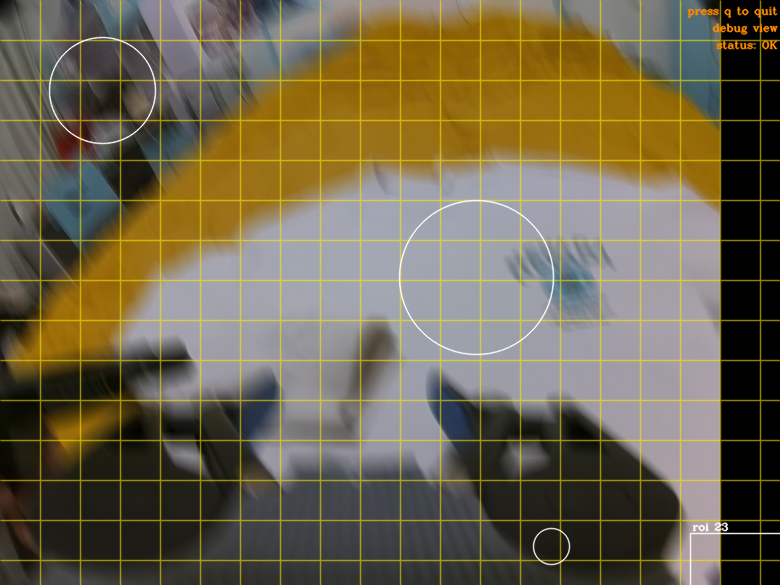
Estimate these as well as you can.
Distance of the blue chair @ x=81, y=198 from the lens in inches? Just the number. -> 50.2
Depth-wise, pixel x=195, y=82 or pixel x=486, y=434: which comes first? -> pixel x=486, y=434
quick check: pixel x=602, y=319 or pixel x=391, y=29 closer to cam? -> pixel x=602, y=319
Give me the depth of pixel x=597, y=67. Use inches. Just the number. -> 25.6
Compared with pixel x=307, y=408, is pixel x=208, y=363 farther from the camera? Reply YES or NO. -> YES
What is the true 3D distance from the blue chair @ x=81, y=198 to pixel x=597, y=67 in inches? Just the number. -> 91.2
